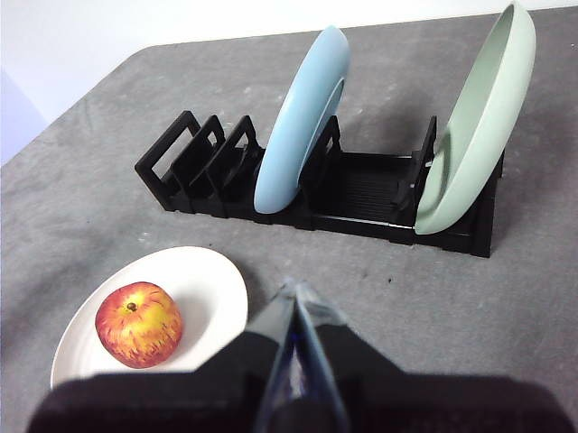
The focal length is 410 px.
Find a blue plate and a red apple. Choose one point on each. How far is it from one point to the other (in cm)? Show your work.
Blue plate: at (302, 116), depth ≈ 33.0 cm
Red apple: at (139, 323), depth ≈ 34.6 cm
Gap across the image ≈ 22.1 cm
Depth gap = 34.6 − 33.0 = 1.6 cm
Total distance = √(gap across the image² + depth gap²) = √(22.1² + 1.6²) = 22.2 cm
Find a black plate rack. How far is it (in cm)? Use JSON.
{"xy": [361, 194], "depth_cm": 46.5}
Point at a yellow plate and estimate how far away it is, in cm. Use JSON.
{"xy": [207, 290], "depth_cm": 42.6}
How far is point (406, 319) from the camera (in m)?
0.355
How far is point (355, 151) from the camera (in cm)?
52.8
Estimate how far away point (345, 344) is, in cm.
9.1
